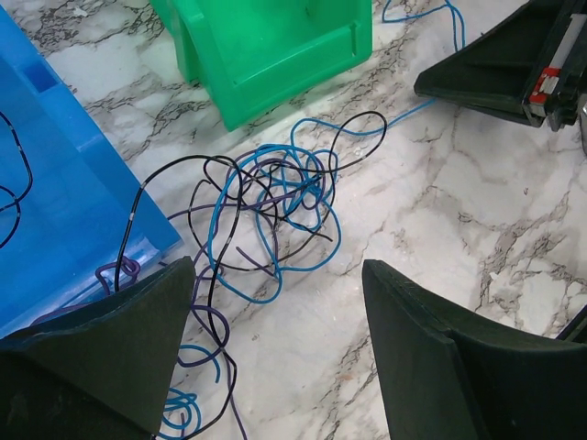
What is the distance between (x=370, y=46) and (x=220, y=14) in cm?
11.3

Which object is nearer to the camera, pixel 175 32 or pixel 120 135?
pixel 175 32

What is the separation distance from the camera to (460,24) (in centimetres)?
32.1

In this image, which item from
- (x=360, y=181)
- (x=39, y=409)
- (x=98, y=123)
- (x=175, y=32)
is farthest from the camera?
(x=360, y=181)

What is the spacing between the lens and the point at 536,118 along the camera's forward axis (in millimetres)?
232

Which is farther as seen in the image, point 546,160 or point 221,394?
point 546,160

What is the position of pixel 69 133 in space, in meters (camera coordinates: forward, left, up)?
(0.122, 0.078, 0.031)

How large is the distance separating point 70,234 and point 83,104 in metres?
0.086

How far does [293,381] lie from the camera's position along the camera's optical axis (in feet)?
0.769

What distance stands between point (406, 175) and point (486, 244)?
0.284ft

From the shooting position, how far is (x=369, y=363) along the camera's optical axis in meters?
0.248

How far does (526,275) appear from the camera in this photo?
0.956ft

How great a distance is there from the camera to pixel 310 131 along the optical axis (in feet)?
0.879

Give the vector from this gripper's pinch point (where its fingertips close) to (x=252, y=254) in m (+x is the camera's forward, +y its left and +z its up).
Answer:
(0.093, 0.023, -0.001)

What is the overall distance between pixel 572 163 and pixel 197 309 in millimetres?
348

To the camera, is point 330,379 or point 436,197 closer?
point 330,379

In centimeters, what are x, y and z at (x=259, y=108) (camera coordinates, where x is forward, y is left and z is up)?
(22.8, 2.3, 7.4)

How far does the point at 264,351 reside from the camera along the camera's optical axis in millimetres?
233

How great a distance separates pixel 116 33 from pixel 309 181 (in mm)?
169

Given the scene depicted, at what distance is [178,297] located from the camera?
0.412 feet

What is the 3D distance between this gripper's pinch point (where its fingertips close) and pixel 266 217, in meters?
0.103

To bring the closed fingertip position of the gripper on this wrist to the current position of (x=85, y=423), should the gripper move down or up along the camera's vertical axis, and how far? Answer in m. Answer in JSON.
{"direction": "down", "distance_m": 0.023}

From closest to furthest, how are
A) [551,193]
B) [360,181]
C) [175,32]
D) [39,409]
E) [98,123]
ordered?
1. [39,409]
2. [175,32]
3. [98,123]
4. [360,181]
5. [551,193]

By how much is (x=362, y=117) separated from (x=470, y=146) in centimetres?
9.8

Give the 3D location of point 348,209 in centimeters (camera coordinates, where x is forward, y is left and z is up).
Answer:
(26.4, -3.8, 1.1)

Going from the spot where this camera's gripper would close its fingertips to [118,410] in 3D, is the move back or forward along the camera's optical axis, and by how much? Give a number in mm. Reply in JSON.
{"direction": "back", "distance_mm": 65}

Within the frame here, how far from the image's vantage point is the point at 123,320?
8.7 cm
